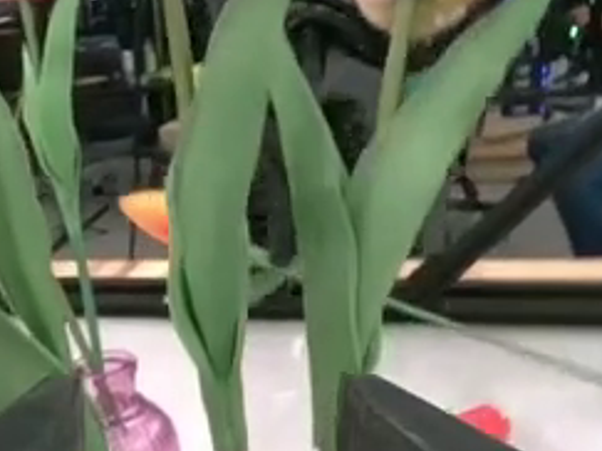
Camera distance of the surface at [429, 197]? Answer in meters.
The surface at [429, 197] sits about 0.194 meters away.

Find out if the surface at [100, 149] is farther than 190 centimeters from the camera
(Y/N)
Y

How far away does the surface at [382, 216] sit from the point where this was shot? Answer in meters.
Estimated at 0.191 meters.

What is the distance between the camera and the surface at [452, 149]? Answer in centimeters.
I'd say 19.7 centimeters.

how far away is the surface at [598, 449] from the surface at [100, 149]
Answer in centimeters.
Best guess: 445.6 centimeters.

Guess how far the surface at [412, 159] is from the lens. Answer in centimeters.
That's 19.3 centimeters.

